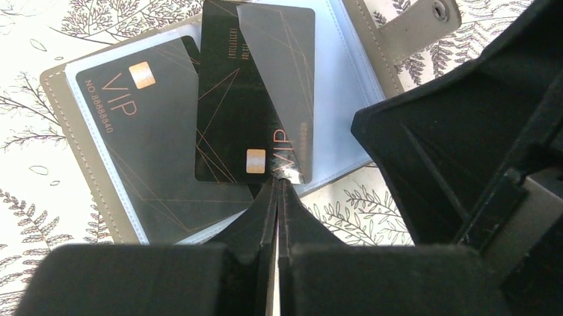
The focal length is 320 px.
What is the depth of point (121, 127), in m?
0.14
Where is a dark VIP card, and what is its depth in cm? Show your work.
Pixel: (255, 109)
Endpoints: (253, 182), (258, 4)
Size in pixels = √((258 − 253)² + (182 − 4)²) = 178 px
Physical size ≈ 8.4 cm
Depth = focal length × physical size / size in pixels = 320 × 8.4 / 178 = 15.1 cm
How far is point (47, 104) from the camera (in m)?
0.15
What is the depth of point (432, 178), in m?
0.11
